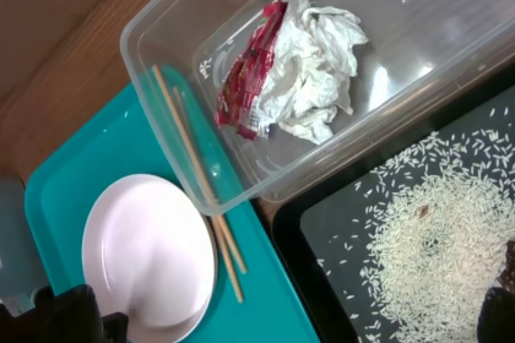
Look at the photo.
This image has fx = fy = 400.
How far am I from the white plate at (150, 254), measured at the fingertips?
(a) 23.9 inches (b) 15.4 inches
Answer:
(b) 15.4 inches
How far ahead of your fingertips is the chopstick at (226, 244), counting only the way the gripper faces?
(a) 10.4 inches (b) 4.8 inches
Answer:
(a) 10.4 inches
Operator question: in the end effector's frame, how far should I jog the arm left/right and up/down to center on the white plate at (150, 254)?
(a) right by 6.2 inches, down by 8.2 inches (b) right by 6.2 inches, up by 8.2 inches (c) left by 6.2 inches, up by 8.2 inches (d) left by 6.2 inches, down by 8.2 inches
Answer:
(d) left by 6.2 inches, down by 8.2 inches
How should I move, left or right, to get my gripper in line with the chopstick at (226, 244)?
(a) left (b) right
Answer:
(a) left
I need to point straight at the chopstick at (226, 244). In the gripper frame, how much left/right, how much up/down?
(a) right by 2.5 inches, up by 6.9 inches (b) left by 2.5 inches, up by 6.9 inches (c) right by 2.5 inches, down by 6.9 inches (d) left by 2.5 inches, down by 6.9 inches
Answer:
(d) left by 2.5 inches, down by 6.9 inches
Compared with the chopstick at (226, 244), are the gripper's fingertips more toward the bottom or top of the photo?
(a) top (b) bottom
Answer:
(b) bottom
